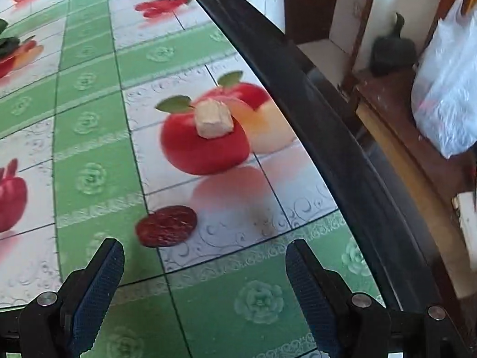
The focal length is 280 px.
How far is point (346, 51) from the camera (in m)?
1.27
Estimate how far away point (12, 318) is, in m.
0.06
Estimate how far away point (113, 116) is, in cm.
18.8
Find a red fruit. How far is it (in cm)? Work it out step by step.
Position in the image: (195, 155)
Edge pixels: (160, 138), (249, 152)
Span in the image = √((249 - 160)² + (152 - 138)²) = 90 px
Physical span ≈ 5.5 cm
Distance = focal length × physical span / span in the image = 280 × 5.5 / 90 = 17.1 cm
